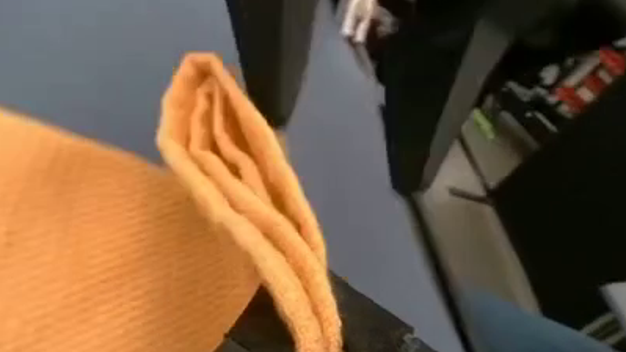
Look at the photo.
Please report the distance between the lens and the point at (x=515, y=203). In centimetres, please. Answer in JSON. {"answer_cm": 244.5}
What distance separates the point at (x=523, y=195) from the point at (x=11, y=239) (centimetres)? Answer in JSON. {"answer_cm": 253.8}
In this photo, does the point at (x=11, y=239) lie less than 5 cm from the point the shot was taken from? Answer in JSON. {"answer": false}
So which is further, the point at (x=115, y=156) or the point at (x=397, y=211)? Answer in JSON. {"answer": "point at (x=397, y=211)"}
how much behind the point at (x=422, y=250) is the point at (x=520, y=120)
In centimetres, please. Answer in JSON. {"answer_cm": 319.5}
